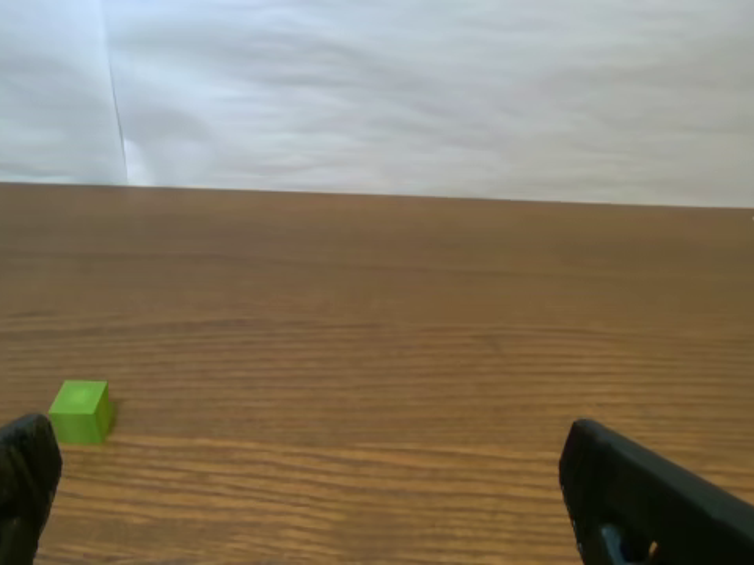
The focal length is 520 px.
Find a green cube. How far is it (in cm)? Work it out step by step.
Position in the image: (80, 413)
Endpoints: (80, 382), (80, 443)
Size in pixels = 443 − 382 = 61 px
Physical size ≈ 3.6 cm
Distance from the camera = focal length × physical size ÷ size in pixels = 520 × 3.6 ÷ 61 = 30.7 cm
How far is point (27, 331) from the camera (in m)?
0.393
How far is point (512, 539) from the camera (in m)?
0.262
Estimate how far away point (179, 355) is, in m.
0.375
